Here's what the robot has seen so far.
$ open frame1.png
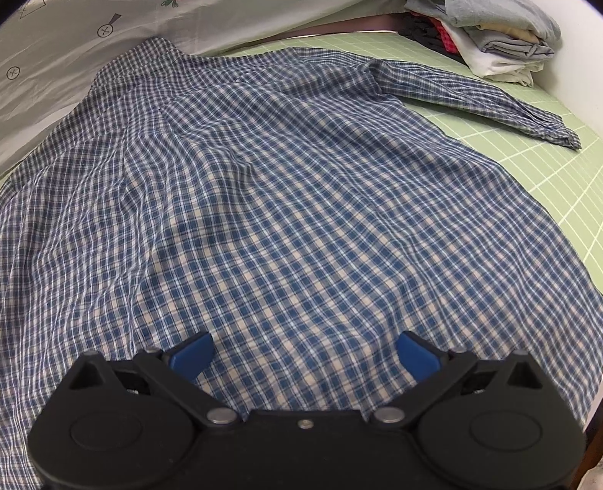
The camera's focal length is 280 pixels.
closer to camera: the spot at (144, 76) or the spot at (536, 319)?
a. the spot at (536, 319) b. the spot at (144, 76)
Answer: a.
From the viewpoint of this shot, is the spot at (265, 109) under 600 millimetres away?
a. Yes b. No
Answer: a.
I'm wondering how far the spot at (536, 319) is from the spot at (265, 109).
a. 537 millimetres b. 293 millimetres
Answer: b.
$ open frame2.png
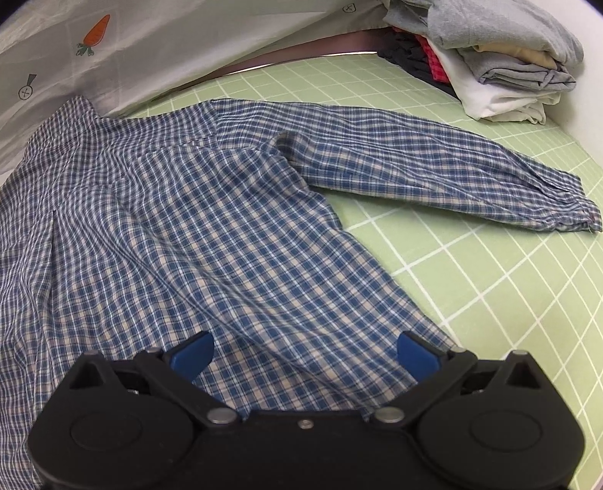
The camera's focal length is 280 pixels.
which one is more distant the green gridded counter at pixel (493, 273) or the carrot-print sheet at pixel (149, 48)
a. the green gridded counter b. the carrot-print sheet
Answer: b.
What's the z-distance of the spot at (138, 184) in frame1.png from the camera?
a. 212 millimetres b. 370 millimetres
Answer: a.
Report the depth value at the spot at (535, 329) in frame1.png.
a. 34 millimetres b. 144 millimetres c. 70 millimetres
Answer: b.
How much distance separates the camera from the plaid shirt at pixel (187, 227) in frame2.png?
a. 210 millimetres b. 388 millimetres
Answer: a.
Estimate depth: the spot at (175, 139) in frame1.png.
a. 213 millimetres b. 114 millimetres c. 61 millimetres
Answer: a.
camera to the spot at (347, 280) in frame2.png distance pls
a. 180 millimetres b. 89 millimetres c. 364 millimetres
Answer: a.
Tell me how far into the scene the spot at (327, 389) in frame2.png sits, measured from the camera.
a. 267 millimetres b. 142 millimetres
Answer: b.
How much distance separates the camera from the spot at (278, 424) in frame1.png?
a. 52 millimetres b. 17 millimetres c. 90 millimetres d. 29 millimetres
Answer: a.
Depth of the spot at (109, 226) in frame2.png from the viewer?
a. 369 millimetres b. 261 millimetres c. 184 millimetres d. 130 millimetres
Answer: c.
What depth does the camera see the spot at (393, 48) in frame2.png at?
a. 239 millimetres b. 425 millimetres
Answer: b.
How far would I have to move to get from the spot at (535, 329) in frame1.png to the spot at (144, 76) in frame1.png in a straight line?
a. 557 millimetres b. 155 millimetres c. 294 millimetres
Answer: a.
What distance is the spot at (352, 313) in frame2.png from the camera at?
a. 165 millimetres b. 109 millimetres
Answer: a.
